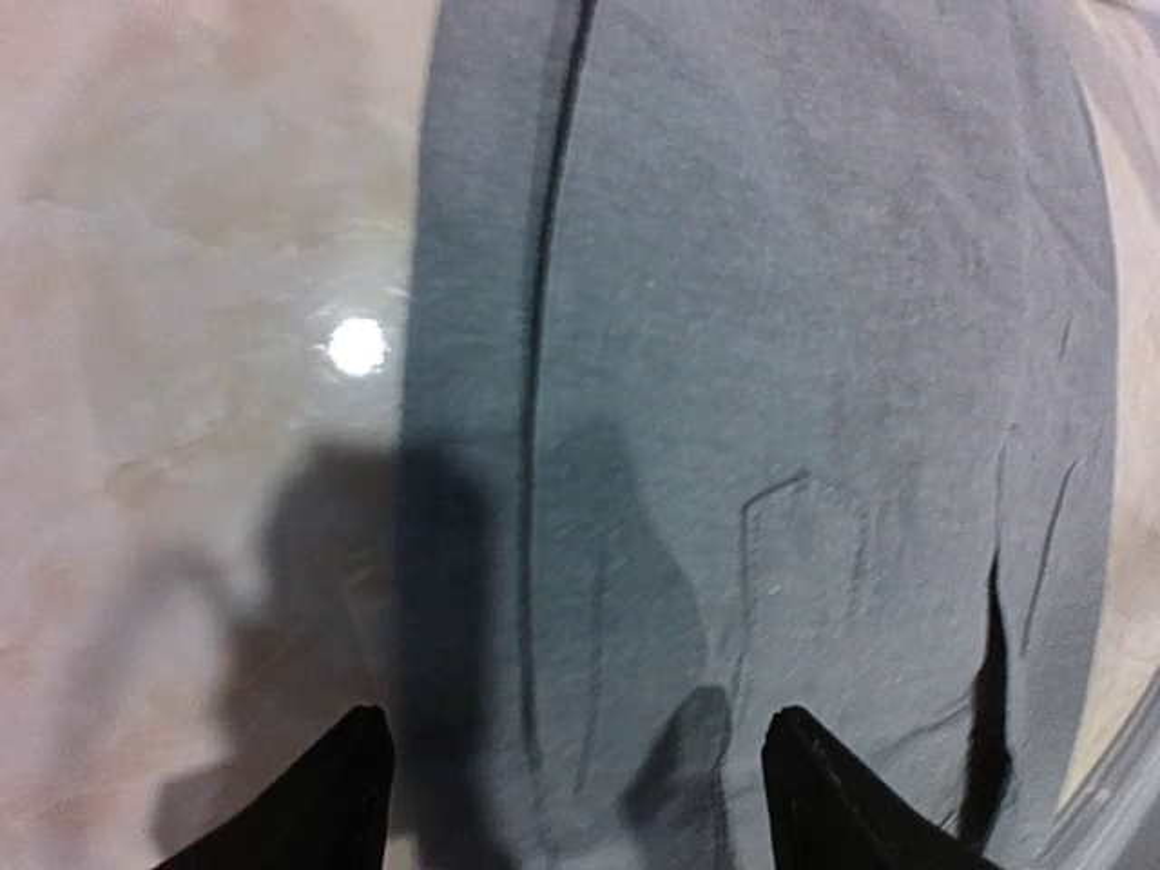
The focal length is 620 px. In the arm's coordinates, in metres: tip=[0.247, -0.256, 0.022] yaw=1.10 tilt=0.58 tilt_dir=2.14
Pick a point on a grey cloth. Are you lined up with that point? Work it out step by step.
Grey cloth: at (763, 327)
Spot straight below the gripper: (558, 720)
Error right in the picture: about 0.043 m
Error up in the picture: about 0.075 m
Picture right, in the arm's axes = (cos(yaw), sin(yaw)) = (cos(1.10), sin(1.10)) = (0.454, 0.891)
Picture up, in the arm's axes = (-sin(yaw), cos(yaw)) = (-0.891, 0.454)
Move = error right * picture right + error up * picture up = 0.043 * (0.454, 0.891) + 0.075 * (-0.891, 0.454) = (-0.047, 0.072) m
Goal = tip + move = (0.247, -0.256) + (-0.047, 0.072) = (0.200, -0.184) m
Length of the move = sqrt((-0.047)^2 + 0.072^2) = 0.086 m
Lined up (within 0.02 m)? 0.086 >= 0.02, so no
